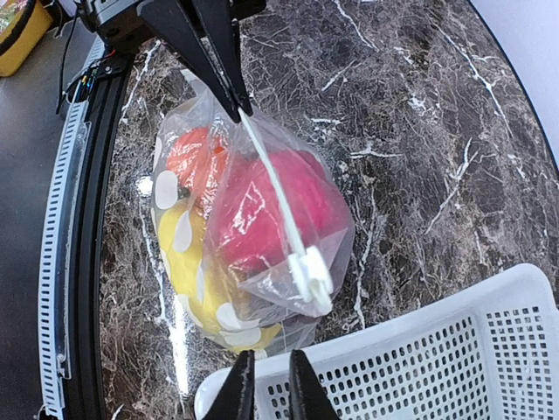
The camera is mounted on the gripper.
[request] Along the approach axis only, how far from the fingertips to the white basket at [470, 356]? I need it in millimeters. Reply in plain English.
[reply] Moving straight along its axis, the tool tip reaches the level of the white basket at [470, 356] after 111 millimeters.
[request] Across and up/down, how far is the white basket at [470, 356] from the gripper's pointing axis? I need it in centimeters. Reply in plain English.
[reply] In gripper coordinates, pointing the fingers straight at the white basket at [470, 356] calls for a shift of 23.7 centimeters to the right and 18.7 centimeters down.
